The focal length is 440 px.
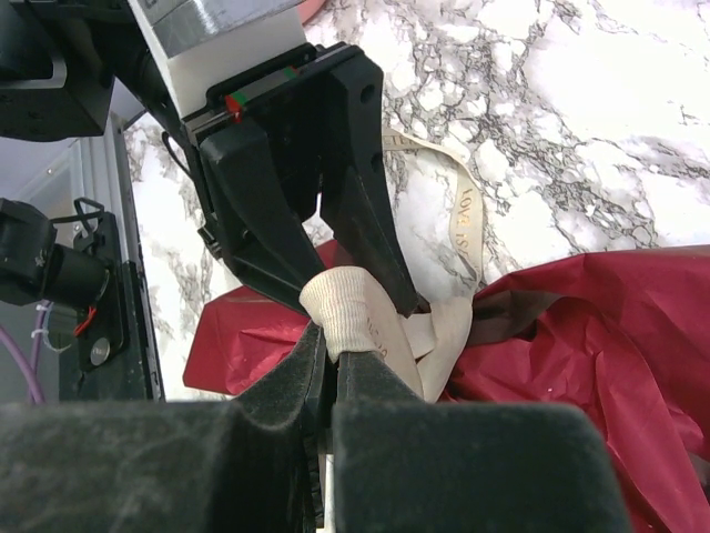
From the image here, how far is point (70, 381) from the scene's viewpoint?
485 mm

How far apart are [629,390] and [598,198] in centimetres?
14.6

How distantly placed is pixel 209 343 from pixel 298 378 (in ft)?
0.799

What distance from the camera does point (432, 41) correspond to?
41.1 centimetres

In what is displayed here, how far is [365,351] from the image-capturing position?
0.106 meters

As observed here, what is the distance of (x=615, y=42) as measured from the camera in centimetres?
32.9

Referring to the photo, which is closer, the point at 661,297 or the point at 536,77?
the point at 661,297

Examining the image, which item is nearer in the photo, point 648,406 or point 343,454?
point 343,454

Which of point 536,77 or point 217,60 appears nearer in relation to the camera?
point 217,60

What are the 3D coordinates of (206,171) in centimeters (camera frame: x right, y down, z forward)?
(-5.5, -3.6, 15.7)

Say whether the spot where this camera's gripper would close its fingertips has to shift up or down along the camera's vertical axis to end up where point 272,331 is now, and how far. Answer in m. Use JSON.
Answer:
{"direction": "down", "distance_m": 0.021}

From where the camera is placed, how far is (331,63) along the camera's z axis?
0.539 ft

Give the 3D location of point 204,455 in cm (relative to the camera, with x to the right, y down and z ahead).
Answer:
(-1.1, 1.4, 3.2)

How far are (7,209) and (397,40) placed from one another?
40.8 centimetres

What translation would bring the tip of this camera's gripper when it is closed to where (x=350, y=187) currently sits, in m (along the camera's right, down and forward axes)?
(0.002, -0.056, 0.046)

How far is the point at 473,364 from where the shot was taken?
0.245 metres

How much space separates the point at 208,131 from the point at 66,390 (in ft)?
1.547

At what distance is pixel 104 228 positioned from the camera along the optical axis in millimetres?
542

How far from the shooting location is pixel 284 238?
0.177 meters

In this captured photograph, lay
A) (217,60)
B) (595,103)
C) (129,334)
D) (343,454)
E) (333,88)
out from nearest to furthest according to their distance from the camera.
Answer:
(343,454), (217,60), (333,88), (595,103), (129,334)

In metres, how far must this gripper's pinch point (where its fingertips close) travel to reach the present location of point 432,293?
0.191

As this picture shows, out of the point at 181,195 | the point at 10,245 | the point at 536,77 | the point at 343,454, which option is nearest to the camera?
the point at 343,454

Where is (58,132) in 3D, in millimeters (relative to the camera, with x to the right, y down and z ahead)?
(-155, -71, 221)

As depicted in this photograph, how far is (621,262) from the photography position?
225mm

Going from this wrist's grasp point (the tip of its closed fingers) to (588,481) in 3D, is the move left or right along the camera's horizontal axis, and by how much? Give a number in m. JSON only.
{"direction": "right", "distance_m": 0.021}

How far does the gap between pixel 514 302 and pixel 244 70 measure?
0.621ft

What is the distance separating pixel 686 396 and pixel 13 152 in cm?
84.0
